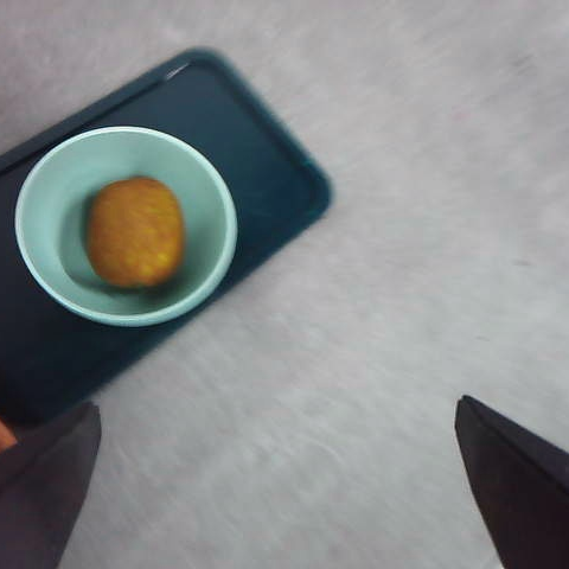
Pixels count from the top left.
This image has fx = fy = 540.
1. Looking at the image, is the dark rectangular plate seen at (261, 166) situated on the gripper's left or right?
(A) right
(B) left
(B)
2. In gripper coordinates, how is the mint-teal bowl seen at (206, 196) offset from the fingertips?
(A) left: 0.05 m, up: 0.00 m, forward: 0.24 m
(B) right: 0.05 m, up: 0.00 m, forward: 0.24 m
(A)
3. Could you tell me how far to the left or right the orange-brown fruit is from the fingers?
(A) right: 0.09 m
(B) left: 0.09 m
(B)
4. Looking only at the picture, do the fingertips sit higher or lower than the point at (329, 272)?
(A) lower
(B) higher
(A)
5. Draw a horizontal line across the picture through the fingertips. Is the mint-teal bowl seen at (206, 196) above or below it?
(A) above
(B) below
(A)
